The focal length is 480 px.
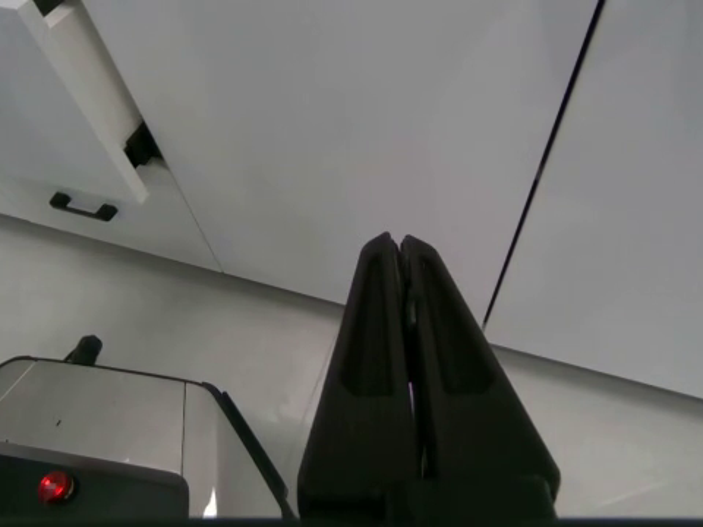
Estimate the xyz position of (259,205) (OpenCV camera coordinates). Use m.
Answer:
(-0.095, -0.061, 0.506)

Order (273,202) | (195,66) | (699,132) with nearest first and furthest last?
(699,132) < (195,66) < (273,202)

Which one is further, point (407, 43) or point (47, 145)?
point (47, 145)

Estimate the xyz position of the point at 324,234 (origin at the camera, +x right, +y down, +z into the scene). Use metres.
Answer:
(-0.028, -0.030, 0.506)

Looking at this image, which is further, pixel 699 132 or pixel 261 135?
pixel 261 135

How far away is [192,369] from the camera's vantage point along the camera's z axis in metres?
0.703

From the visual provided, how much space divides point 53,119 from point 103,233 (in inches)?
11.70

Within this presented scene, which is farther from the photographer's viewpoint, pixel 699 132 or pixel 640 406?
pixel 640 406

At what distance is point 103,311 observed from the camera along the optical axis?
2.533ft

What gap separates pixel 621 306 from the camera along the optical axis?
0.436 metres

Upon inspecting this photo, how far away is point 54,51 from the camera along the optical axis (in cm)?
38.7

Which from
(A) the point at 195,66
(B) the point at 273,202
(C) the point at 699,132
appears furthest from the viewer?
(B) the point at 273,202

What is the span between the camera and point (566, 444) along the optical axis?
1.966ft

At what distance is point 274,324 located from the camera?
0.729 m

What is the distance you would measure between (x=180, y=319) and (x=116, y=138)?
1.147 ft

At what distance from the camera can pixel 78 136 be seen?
453 millimetres

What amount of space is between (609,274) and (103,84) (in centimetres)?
48.1

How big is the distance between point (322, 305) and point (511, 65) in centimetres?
50.9

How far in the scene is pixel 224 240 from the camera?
1.951 ft

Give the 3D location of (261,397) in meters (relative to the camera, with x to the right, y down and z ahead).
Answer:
(-0.125, 0.187, 0.671)

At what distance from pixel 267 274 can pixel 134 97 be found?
0.854 ft

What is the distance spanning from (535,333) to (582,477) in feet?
0.705

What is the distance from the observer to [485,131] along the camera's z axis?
33.4 cm
